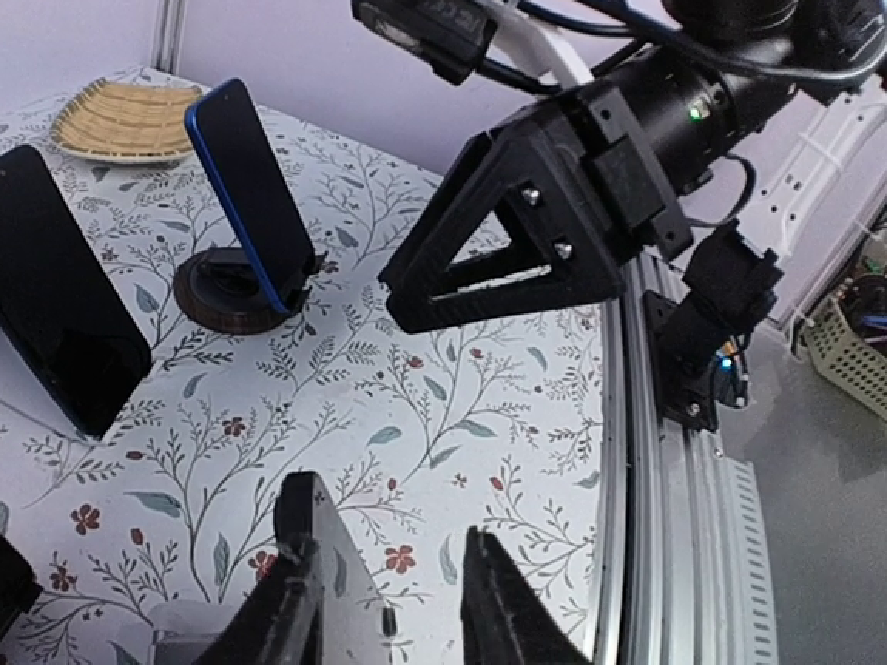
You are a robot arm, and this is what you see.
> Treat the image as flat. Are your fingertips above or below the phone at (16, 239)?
below
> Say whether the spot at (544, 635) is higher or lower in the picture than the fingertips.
lower
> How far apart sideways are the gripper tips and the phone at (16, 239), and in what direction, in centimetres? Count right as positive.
-18
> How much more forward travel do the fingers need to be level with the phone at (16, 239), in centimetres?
13
